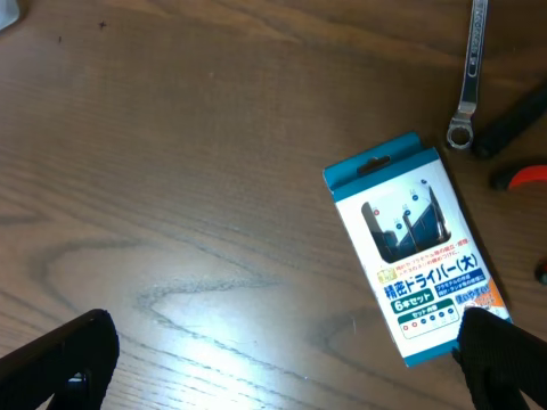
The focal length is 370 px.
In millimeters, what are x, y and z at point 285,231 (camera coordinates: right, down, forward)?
(9, 20, 281)

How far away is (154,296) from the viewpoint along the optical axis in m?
0.294

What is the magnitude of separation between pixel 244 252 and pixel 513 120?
0.215 metres

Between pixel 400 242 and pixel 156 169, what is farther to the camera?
pixel 156 169

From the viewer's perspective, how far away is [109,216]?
0.980ft

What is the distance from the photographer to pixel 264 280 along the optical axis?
283 mm

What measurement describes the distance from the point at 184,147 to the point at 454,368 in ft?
0.857

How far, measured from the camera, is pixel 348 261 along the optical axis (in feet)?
0.902

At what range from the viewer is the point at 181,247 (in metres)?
0.291

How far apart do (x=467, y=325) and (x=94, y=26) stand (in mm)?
335

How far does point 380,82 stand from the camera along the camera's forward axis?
0.894 feet

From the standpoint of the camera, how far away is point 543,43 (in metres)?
0.258

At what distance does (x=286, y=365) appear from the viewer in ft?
0.921

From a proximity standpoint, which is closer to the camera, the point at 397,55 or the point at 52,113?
the point at 397,55

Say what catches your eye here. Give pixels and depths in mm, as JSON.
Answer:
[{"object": "black-handled screwdriver", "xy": [540, 103], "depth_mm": 250}, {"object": "silver wrench", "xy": [472, 68], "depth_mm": 258}, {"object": "blue screwdriver pack", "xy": [415, 245], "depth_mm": 247}]

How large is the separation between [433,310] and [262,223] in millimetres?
134

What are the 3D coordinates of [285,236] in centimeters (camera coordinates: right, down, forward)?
(0.9, 2.4, 28.1)

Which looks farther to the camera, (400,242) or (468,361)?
(400,242)
